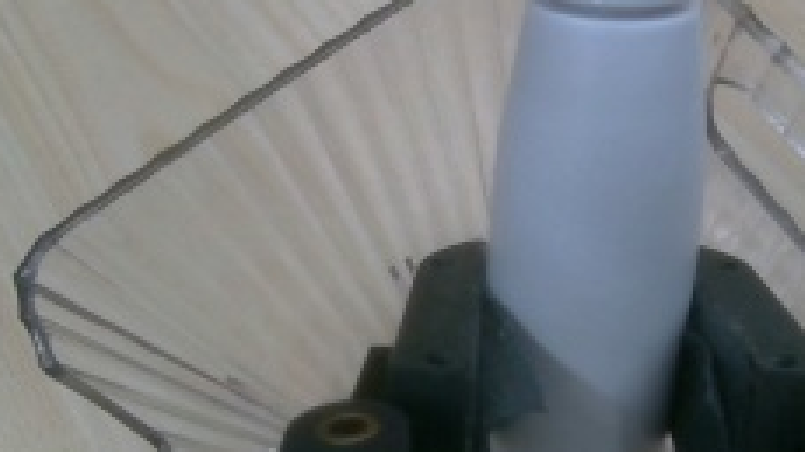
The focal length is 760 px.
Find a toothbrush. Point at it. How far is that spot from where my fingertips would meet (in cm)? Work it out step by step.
Where the fingertips would meet: pixel (565, 310), depth ≈ 11.2 cm
Toothbrush: pixel (596, 190), depth ≈ 8.0 cm
Forward = object depth - fingertip depth = 8.0 - 11.2 = -3.2 cm
Right of the fingertips ≈ 0.1 cm
Down from the fingertips ≈ -1.5 cm
Straight-line distance = √(forward² + right² + down²) = √((-3.2)² + 0.1² + (-1.5)²) = 3.5 cm
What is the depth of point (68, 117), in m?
0.222
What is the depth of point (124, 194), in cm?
21.1
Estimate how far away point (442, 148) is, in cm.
21.5
